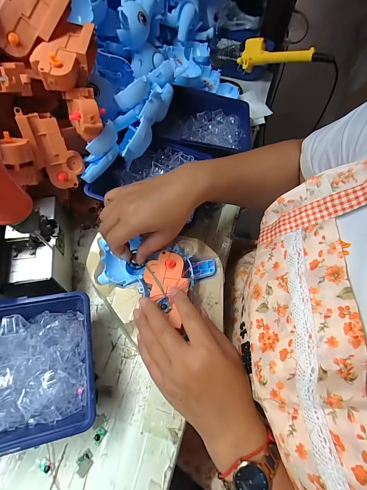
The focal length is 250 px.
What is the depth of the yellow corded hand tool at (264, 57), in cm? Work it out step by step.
Edges: (236, 61), (314, 48)
Real size across the view ≈ 14.3 cm
Size in the image = √((314 - 236)² + (61 - 48)²) = 79 px
Distance = focal length × real size / size in the image = 250 × 14.3 / 79 = 45.3 cm
